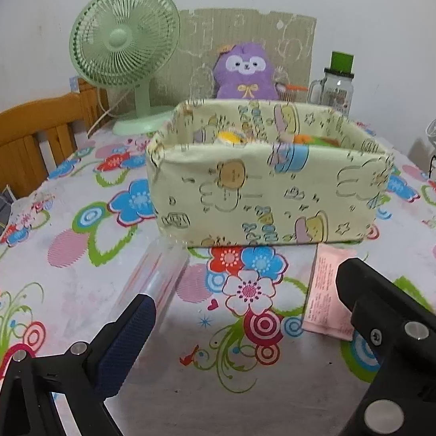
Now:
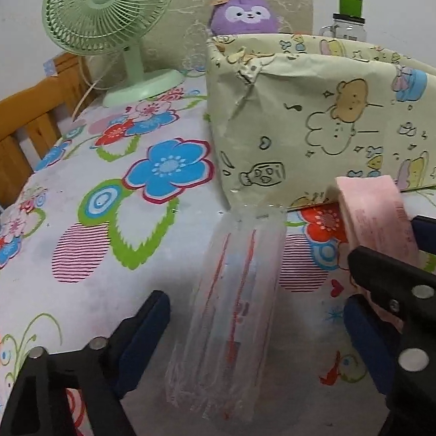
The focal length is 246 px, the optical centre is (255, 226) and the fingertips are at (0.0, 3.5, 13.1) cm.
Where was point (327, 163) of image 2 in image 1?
[222, 217]
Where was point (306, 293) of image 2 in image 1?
[191, 302]
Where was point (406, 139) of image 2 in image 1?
[295, 201]
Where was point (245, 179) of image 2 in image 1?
[166, 221]
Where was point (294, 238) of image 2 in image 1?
[199, 266]
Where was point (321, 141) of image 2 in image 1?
[214, 202]
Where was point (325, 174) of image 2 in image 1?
[221, 224]
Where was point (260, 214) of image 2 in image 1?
[170, 246]
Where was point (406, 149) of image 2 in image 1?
[298, 209]
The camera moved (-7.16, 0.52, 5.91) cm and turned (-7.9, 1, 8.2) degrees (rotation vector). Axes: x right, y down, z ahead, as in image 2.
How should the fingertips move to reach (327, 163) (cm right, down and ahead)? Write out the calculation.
Same point in image 1: (222, 217)
Lens distortion: small
Without the rotation = (222, 217) rotated by (7.9, -1, -8.2) degrees = (214, 188)
Shift in x = 214 - 327 = -113 px
Pixels from centre = 214 - 255 = -41 px
Depth = (focal length * move right - pixels from centre * move ahead) / shift = (246 * (-7.16) - (-41) * 5.91) / (-113) = (-1761.36 - (-242.31)) / (-113) = -1519.05 / (-113) = 13.4 cm
Right of the camera: about 4.2 cm
Down from the camera: about -3.7 cm
From the fingertips = (right, down, depth) - fingertips = (4.2, -3.7, 13.4) - (0.0, 3.5, 13.1) = (4.2, -7.2, 0.3) cm
Would closing now pinch that exact spot? no
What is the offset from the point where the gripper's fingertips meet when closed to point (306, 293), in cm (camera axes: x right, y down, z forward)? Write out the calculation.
Same point in image 1: (191, 302)
Lens distortion: small
Without the rotation = (191, 302) rotated by (7.9, -1, -8.2) degrees = (197, 275)
Shift in x = 197 - 306 = -109 px
Pixels from centre = 197 - 255 = -58 px
Depth = (focal length * move right - pixels from centre * move ahead) / shift = (246 * (-7.16) - (-58) * 5.91) / (-109) = (-1761.36 - (-342.78)) / (-109) = -1418.58 / (-109) = 13.0 cm
Right of the camera: about 2.8 cm
Down from the camera: about 3.7 cm
From the fingertips = (right, down, depth) - fingertips = (2.8, 3.7, 13.0) - (0.0, 3.5, 13.1) = (2.8, 0.2, -0.1) cm
Would closing now pinch that exact spot? maybe
